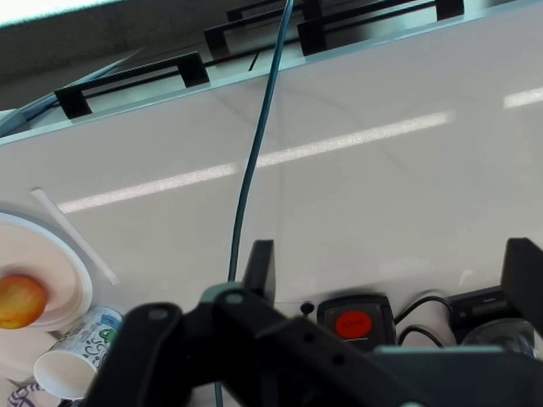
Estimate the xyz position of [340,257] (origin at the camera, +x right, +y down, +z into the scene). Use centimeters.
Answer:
(10.4, 8.1, 63.4)

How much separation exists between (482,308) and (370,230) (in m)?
0.23

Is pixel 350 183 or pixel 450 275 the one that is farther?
pixel 450 275

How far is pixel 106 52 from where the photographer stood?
1371mm

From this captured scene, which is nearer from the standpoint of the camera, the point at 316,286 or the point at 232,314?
the point at 232,314

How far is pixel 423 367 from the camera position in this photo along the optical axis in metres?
0.09

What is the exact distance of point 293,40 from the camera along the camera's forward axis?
0.55 m

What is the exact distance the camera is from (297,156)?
1.816 ft

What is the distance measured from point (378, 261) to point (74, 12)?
118.7cm

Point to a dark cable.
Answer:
(257, 140)

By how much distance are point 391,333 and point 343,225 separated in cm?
16.6

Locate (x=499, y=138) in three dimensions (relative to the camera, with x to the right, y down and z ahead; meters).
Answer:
(0.290, -0.083, 0.521)

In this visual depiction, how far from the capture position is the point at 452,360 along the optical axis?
0.297 ft

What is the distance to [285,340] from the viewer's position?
9.1 centimetres

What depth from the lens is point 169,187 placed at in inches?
23.11

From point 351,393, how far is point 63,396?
0.67 metres

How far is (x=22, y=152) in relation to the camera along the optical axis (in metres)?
0.57

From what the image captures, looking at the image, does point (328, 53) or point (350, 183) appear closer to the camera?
point (328, 53)
